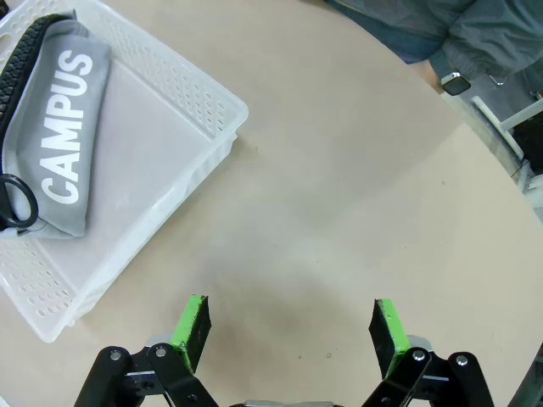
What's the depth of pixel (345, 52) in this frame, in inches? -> 12.0 in
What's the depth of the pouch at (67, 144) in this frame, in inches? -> 8.9 in
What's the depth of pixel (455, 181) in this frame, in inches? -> 11.7 in
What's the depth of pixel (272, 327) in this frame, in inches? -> 9.7 in
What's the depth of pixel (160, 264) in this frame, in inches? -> 9.6 in
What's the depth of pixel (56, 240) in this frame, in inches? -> 9.2 in
